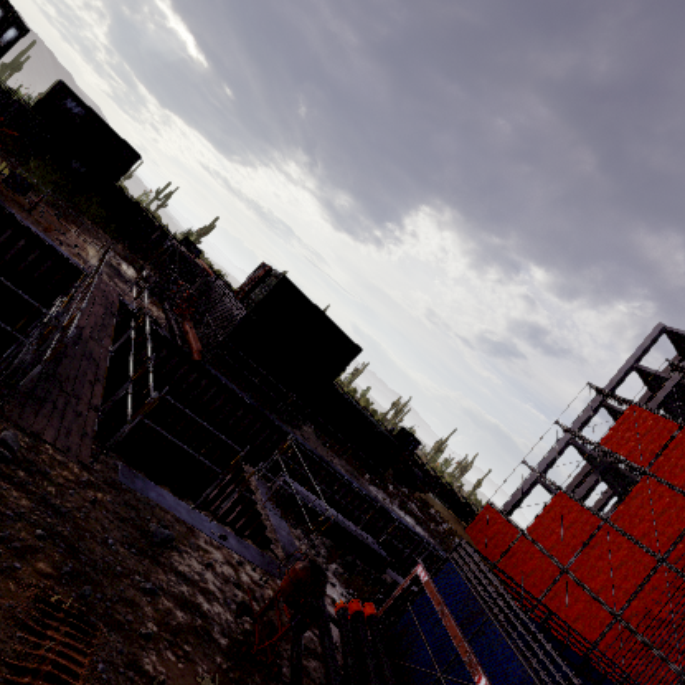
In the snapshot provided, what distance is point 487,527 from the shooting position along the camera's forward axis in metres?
38.9

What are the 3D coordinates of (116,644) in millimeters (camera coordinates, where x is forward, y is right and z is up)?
(5454, -2243, -2999)

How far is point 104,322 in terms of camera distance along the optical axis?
15121mm

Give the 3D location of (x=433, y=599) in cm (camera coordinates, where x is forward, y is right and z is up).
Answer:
(886, 151, -423)

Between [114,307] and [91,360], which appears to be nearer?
[91,360]

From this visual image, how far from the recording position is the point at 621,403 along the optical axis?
39.3 metres

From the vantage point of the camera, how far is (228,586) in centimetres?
812

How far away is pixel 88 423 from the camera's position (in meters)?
9.00

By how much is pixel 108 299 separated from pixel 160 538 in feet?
40.6

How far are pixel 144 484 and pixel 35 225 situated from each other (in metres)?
14.4

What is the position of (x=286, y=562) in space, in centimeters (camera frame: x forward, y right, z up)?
(1025, -105, -415)

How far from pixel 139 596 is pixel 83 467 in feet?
7.50

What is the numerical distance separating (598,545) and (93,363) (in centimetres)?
3211

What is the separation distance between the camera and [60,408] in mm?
8652

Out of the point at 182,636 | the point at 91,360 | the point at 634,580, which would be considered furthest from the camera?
the point at 634,580

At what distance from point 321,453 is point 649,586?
20.1m

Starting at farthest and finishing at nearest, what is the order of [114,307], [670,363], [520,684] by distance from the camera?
[670,363] → [114,307] → [520,684]

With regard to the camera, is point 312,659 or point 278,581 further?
point 278,581

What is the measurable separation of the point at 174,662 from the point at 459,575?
5262 mm

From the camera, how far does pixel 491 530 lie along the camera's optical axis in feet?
126

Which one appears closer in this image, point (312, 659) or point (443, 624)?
point (312, 659)

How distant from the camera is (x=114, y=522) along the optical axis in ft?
23.7

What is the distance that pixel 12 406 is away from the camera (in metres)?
7.64
